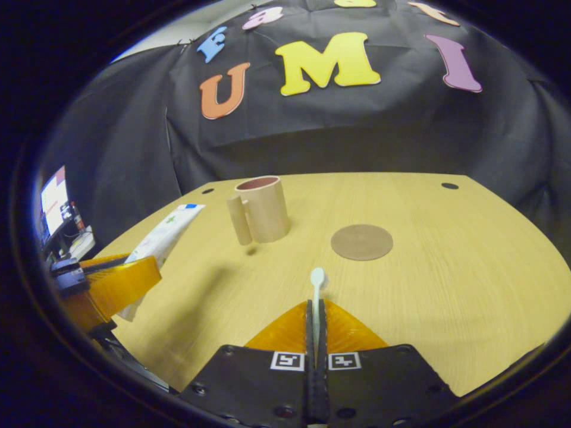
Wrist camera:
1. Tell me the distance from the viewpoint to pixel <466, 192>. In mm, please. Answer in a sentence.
Along the camera's viewing axis, pixel <466, 192> is 353 millimeters out.
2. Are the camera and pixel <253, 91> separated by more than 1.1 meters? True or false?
false
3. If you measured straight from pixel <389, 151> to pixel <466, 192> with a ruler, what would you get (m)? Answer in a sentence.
The estimated distance from pixel <466, 192> to pixel <389, 151> is 0.296 meters.
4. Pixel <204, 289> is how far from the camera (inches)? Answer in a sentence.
The camera is separated from pixel <204, 289> by 9.9 inches.
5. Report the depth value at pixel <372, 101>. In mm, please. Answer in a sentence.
From where the picture was taken, pixel <372, 101> is about 462 millimeters away.
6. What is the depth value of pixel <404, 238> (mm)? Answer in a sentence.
Seen from the camera, pixel <404, 238> lies at a depth of 260 millimeters.
